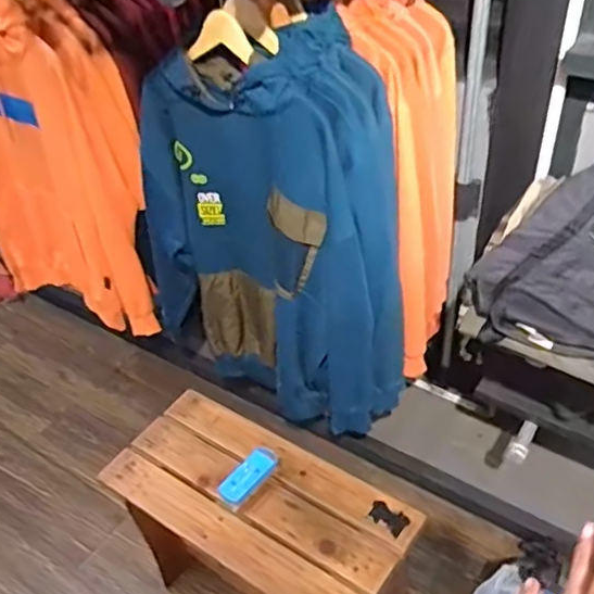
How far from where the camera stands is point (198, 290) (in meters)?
1.421

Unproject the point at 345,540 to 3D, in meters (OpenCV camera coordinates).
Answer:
(0.085, 0.426, 1.091)

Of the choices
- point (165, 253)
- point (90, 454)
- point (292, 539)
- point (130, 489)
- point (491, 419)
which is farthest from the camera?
point (90, 454)

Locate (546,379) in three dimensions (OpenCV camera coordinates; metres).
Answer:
(0.507, 0.167, 1.273)

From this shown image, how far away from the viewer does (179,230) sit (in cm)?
131.5

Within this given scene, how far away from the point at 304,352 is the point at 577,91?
706 mm

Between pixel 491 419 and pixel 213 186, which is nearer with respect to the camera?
pixel 213 186

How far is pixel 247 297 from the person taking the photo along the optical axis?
1.384 m

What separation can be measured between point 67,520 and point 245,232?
3.285 ft

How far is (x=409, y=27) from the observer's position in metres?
1.182

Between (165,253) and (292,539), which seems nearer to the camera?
(292,539)

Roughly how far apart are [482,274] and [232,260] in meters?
0.529

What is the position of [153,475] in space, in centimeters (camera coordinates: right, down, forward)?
(-27.8, 34.7, 123.5)

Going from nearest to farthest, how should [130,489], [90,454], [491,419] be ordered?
[130,489]
[491,419]
[90,454]

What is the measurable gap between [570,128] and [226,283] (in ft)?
2.442

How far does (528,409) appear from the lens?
1293 mm

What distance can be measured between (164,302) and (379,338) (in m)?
0.503

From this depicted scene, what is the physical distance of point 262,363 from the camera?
1.512 metres

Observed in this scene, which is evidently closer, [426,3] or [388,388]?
[426,3]

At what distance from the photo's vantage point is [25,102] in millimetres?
1387

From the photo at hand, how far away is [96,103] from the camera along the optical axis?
132.9cm

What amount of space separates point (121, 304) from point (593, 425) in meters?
1.109

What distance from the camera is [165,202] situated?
130.0cm
